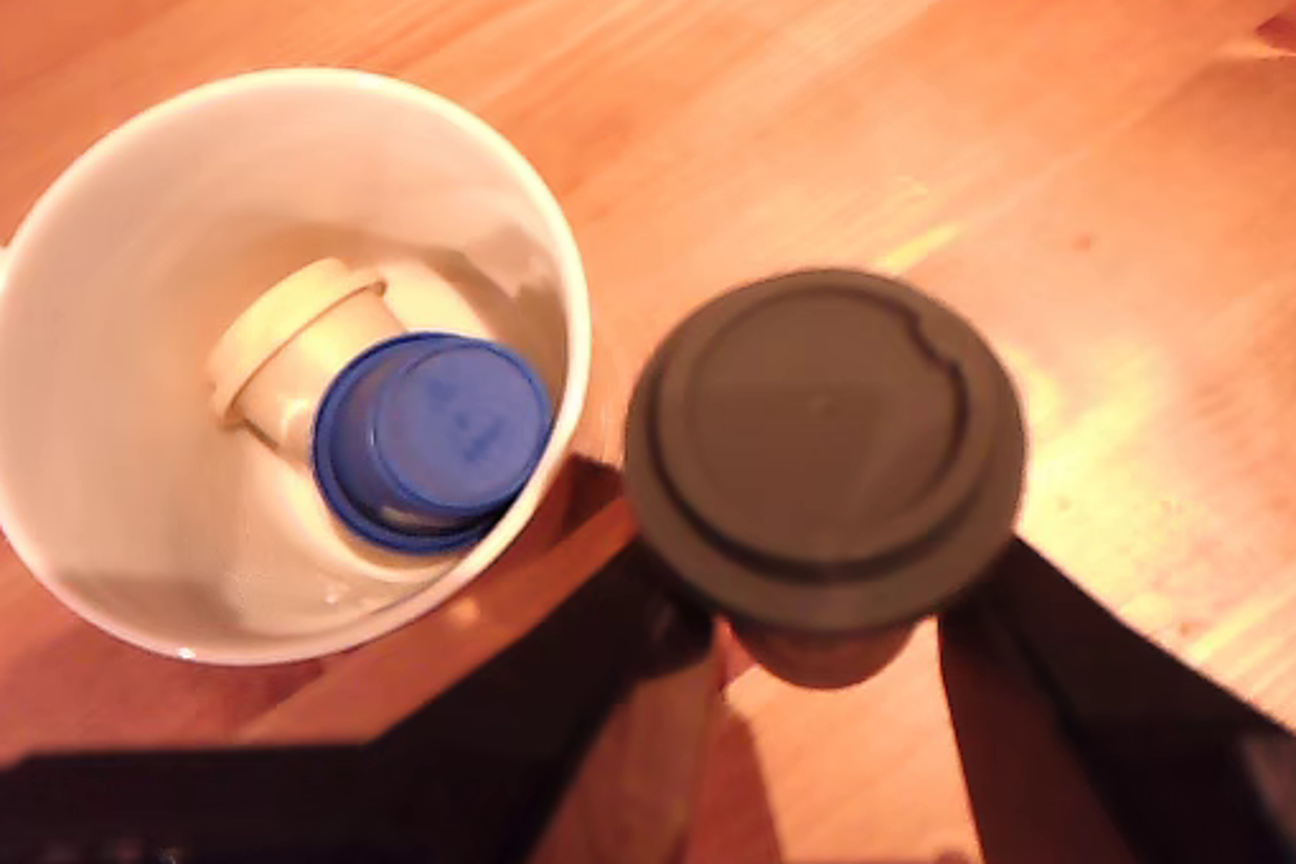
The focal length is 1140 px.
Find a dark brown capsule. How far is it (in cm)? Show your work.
Location: (829, 451)
Endpoints: (625, 483), (1022, 422)
Size in pixels = √((1022 − 625)² + (483 − 422)²) = 402 px
True size ≈ 3.1 cm
Distance from the camera = focal length × true size ÷ size in pixels = 1140 × 3.1 ÷ 402 = 8.8 cm
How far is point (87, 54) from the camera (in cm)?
24.8
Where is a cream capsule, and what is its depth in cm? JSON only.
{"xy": [296, 351], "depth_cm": 19.1}
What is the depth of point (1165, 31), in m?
0.26
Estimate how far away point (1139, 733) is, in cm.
7.6
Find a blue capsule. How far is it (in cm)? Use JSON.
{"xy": [430, 438], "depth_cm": 15.4}
